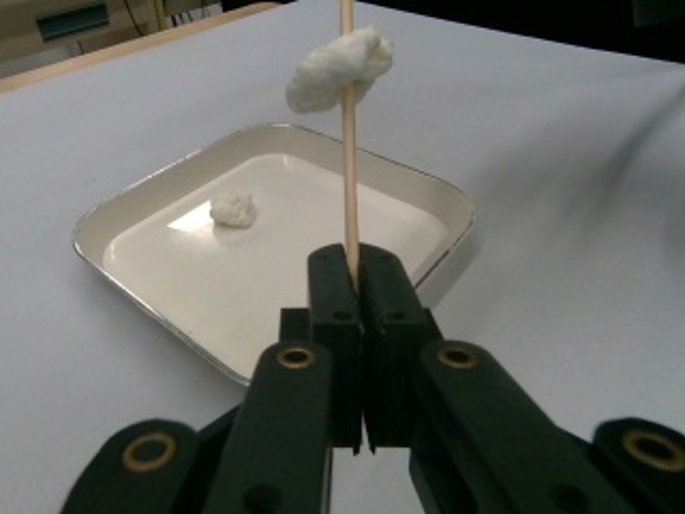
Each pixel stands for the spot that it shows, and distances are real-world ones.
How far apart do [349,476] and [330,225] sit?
0.126m

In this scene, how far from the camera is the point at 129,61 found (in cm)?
41.4

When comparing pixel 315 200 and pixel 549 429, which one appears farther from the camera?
pixel 315 200

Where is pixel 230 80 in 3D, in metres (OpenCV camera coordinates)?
(-0.095, -0.149, 0.385)

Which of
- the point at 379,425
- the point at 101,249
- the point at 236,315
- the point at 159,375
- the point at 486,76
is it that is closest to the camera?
the point at 379,425

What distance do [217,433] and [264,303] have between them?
0.137m

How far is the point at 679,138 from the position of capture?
1.073 ft

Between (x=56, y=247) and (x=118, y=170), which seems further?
(x=118, y=170)

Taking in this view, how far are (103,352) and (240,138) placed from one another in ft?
0.500

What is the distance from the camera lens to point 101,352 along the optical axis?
17.8 centimetres

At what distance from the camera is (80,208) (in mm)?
246

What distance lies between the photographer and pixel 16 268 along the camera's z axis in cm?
20.9

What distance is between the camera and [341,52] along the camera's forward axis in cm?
12.0

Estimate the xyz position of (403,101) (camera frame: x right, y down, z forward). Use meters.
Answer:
(0.046, -0.119, 0.362)

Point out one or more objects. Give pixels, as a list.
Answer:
- thin wooden skewer (347, 161)

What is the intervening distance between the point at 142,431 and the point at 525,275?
0.653 feet

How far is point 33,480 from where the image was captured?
14.0cm

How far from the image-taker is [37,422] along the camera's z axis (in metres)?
0.154
